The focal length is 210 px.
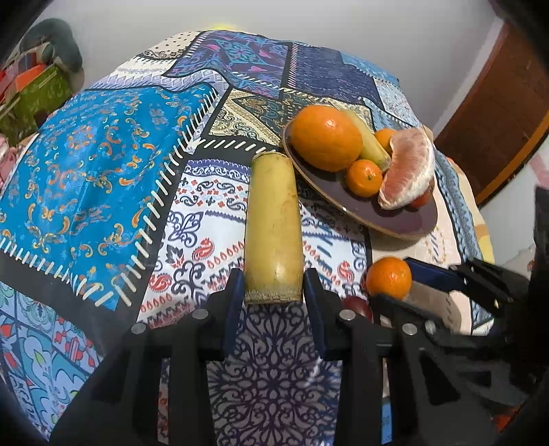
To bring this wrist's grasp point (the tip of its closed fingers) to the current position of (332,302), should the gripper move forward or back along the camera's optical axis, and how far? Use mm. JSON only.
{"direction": "back", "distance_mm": 44}

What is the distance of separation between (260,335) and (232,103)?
255mm

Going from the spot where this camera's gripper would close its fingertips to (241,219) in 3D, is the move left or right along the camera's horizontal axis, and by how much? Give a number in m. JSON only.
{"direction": "left", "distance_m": 0.024}

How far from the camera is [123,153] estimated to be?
0.15 m

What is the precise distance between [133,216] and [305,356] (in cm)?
15.4

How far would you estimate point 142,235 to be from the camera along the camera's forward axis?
5.05 inches

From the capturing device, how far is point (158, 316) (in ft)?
0.35

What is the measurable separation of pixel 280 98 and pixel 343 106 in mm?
113

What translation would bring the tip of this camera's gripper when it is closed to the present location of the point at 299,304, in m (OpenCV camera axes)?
(0.016, 0.020, 0.002)

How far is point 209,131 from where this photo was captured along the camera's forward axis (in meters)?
0.20

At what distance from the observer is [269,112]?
24.5 centimetres

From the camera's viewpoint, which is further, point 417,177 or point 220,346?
point 417,177

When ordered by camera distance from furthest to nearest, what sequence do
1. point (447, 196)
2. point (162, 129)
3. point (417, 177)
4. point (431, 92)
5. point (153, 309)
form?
1. point (431, 92)
2. point (447, 196)
3. point (162, 129)
4. point (417, 177)
5. point (153, 309)

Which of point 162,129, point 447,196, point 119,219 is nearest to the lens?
point 119,219

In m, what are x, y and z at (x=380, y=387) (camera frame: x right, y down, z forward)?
(0.030, 0.047, 0.040)

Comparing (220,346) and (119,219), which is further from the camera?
(119,219)

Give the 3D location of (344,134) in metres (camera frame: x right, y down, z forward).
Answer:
(0.057, -0.072, 0.157)

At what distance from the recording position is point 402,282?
0.418 ft

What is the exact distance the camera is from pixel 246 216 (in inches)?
6.03

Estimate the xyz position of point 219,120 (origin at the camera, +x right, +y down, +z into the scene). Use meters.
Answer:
(-0.062, -0.112, 0.210)

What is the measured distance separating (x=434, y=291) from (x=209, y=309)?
0.661 ft

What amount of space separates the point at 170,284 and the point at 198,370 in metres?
0.08

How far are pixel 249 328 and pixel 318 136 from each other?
5.79 inches

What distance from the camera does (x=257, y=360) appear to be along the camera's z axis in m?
0.11

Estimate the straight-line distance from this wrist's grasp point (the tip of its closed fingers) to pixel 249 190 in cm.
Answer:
6.3

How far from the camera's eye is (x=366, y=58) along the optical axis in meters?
0.99

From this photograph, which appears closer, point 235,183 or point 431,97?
point 235,183
